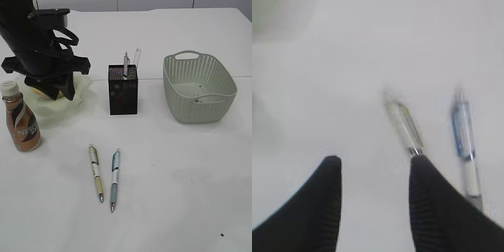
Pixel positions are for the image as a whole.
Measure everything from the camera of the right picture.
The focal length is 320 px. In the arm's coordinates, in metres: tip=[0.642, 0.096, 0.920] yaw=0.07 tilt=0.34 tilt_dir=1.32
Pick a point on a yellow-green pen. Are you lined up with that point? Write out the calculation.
Yellow-green pen: pixel (402, 126)
Where the gripper would land: (352, 123)
Gap right in the image ≈ 0.043 m
Gap up in the image ≈ -0.001 m
Image right, in the arm's axes = (cos(yaw), sin(yaw)) = (cos(0.07), sin(0.07)) = (0.998, 0.070)
Image up, in the arm's axes = (-sin(yaw), cos(yaw)) = (-0.070, 0.998)
Move = gap right * image right + gap up * image up = 0.043 * (0.998, 0.070) + (-0.001) * (-0.070, 0.998) = (0.043, 0.002) m
New position = tip + move = (0.642, 0.096) + (0.043, 0.002) = (0.685, 0.098) m
Length of the move = sqrt(0.043^2 + 0.002^2) = 0.043 m
Lined up (within 0.02 m)? 0.043 >= 0.02, so no
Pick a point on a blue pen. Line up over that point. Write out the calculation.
Blue pen: pixel (463, 134)
Where the gripper would land: (352, 123)
Gap right in the image ≈ 0.096 m
Gap up in the image ≈ -0.009 m
Image right, in the arm's axes = (cos(yaw), sin(yaw)) = (cos(0.07), sin(0.07)) = (0.998, 0.070)
Image up, in the arm's axes = (-sin(yaw), cos(yaw)) = (-0.070, 0.998)
Move = gap right * image right + gap up * image up = 0.096 * (0.998, 0.070) + (-0.009) * (-0.070, 0.998) = (0.096, -0.002) m
New position = tip + move = (0.642, 0.096) + (0.096, -0.002) = (0.738, 0.094) m
Length of the move = sqrt(0.096^2 + (-0.002)^2) = 0.096 m
Lined up already (within 0.02 m)? 0.096 >= 0.02, so no
